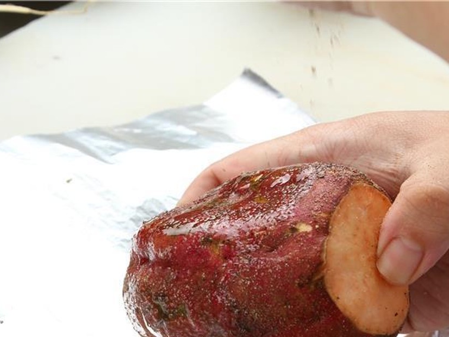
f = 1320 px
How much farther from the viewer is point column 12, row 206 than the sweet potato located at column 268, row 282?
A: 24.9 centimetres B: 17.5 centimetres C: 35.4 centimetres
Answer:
B
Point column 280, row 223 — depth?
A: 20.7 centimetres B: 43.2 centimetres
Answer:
B
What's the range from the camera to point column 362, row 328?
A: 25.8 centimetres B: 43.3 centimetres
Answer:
B
